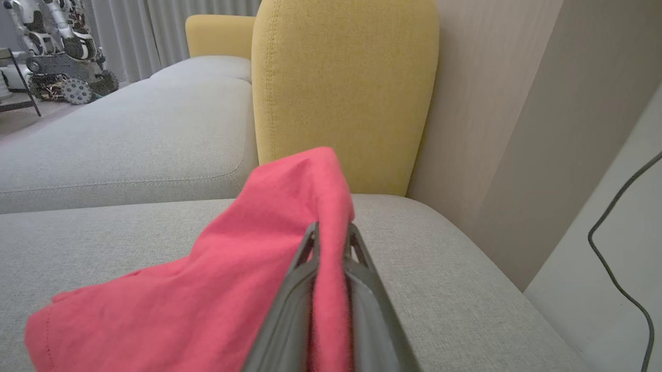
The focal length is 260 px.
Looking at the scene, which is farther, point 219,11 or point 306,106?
point 219,11

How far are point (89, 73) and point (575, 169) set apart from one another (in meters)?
3.222

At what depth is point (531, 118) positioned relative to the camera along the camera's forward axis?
33.4 centimetres

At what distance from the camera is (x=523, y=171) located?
37.1 centimetres

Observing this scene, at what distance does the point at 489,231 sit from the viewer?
418 mm

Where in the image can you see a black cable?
(605, 264)

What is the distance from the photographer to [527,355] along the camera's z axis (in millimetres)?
195

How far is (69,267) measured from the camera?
227mm

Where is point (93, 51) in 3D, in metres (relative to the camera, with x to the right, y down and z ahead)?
(-2.046, -1.166, 2.238)

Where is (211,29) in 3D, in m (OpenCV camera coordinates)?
(-1.017, -1.333, 2.301)

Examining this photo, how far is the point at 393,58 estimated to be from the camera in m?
0.414

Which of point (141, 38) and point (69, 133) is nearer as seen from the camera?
point (69, 133)

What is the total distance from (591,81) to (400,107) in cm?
24.5

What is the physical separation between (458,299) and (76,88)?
303.9 centimetres

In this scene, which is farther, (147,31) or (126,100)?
(147,31)

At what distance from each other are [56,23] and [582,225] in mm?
3280

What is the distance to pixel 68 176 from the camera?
455 mm

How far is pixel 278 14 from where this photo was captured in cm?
38.2

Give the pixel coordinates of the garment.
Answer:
(203, 292)
